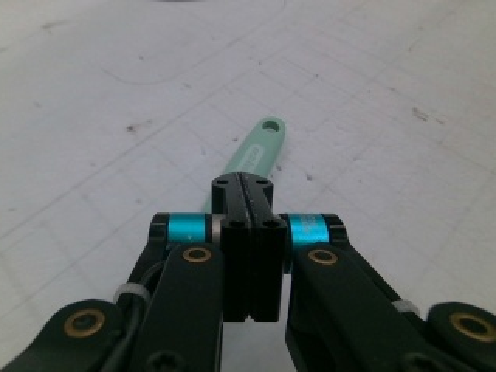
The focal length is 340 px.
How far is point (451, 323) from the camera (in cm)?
5.2
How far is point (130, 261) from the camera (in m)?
0.129
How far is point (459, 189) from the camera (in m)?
0.144
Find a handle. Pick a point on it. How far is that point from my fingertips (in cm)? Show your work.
Where the fingertips would meet: pixel (234, 208), depth ~ 11.4 cm
Handle: pixel (254, 151), depth ~ 14.6 cm
Forward = object depth - fingertip depth = 14.6 - 11.4 = 3.2 cm
Right of the fingertips ~ 1.1 cm
Down from the fingertips ~ -2.3 cm
Straight-line distance = sqrt(forward**2 + right**2 + down**2) = sqrt(3.2**2 + 1.1**2 + (-2.3)**2) = 4.1 cm
